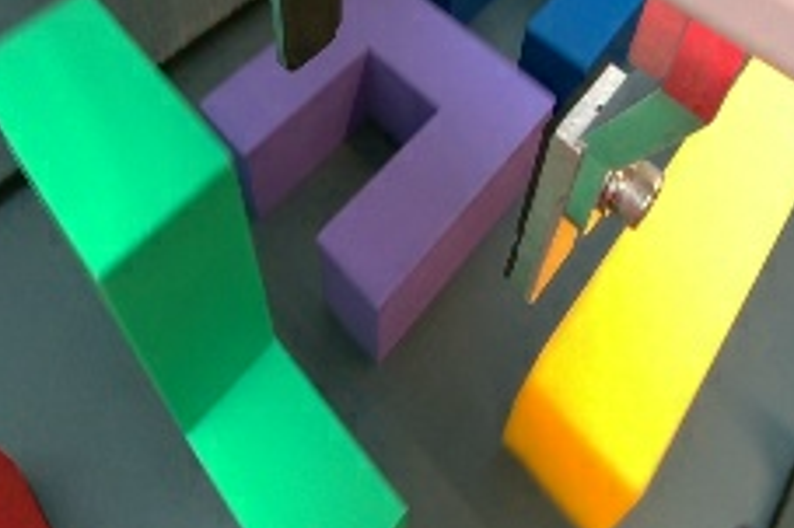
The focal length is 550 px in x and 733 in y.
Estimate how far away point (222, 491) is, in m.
0.13
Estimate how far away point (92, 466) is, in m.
0.18
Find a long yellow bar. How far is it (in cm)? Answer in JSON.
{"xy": [596, 421], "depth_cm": 14.8}
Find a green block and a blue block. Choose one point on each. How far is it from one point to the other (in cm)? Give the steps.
Green block: at (141, 187), depth ≈ 10.4 cm
Blue block: at (592, 19), depth ≈ 23.5 cm
Difference in the image plane ≈ 15.3 cm
Depth difference = 23.5 − 10.4 = 13.1 cm
Total distance = √(difference in the image plane² + depth difference²) = √(15.3² + 13.1²) = 20.1 cm
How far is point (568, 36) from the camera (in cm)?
23.0
